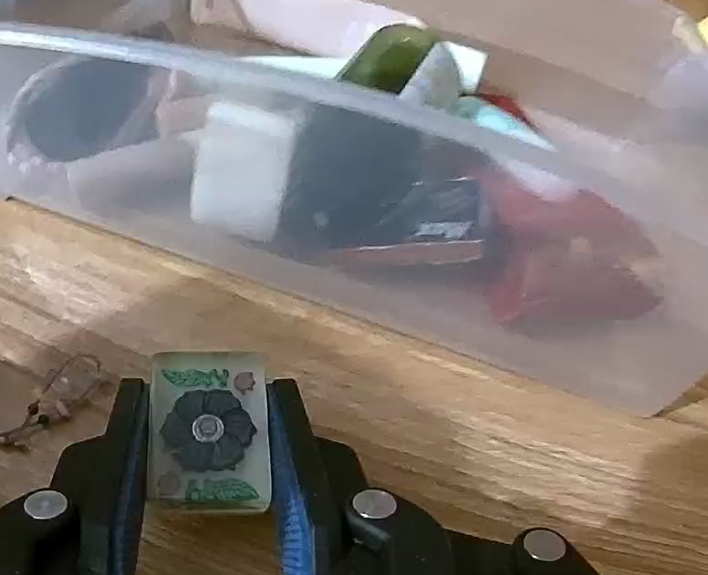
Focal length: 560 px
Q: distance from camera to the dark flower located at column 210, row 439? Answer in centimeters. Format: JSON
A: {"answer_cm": 11.0}
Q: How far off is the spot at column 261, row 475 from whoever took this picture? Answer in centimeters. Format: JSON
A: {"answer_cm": 10.8}
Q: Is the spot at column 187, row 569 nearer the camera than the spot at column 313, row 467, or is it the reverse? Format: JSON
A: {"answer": "spot at column 313, row 467"}
